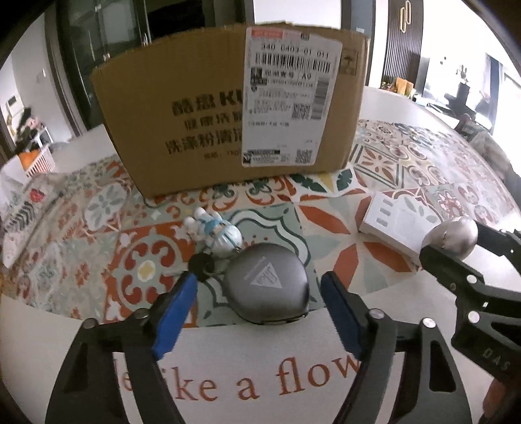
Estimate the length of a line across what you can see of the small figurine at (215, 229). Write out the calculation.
True size ≈ 2.2 cm
Edge pixels: (205, 243), (223, 219)
Size in the image = √((223 - 205)² + (243 - 219)²) = 30 px
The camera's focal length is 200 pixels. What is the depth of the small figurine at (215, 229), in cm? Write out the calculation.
Distance from the camera = focal length · true size / size in the image = 200 · 2.2 / 30 = 14.7 cm
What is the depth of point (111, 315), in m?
0.125
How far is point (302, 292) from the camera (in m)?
0.112
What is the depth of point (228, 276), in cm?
12.4
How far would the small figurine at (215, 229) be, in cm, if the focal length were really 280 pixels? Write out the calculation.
Distance from the camera = focal length · true size / size in the image = 280 · 2.2 / 30 = 20.5 cm
